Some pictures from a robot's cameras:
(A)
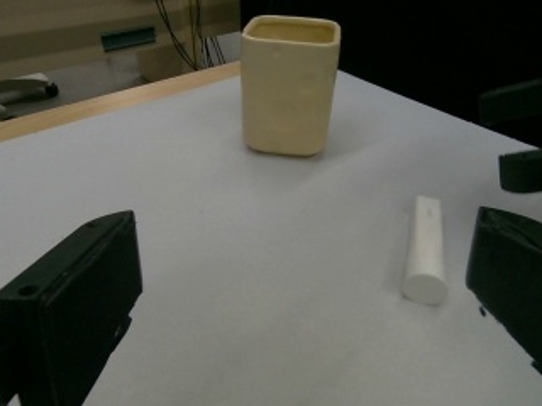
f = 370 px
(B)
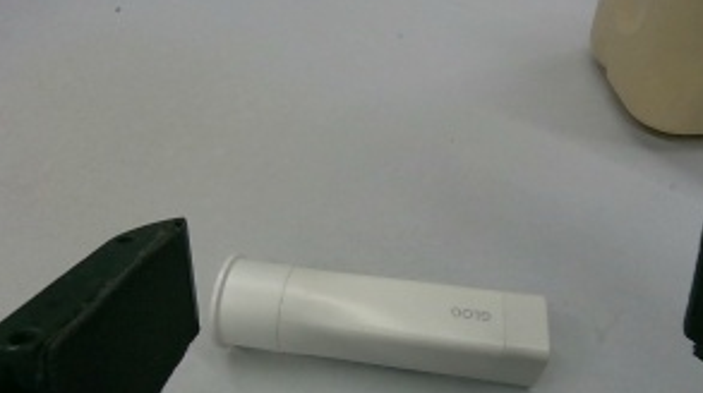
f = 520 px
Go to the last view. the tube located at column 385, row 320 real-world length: 8.6 cm
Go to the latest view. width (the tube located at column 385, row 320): 2.2 cm
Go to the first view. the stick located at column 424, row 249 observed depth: 24.1 cm
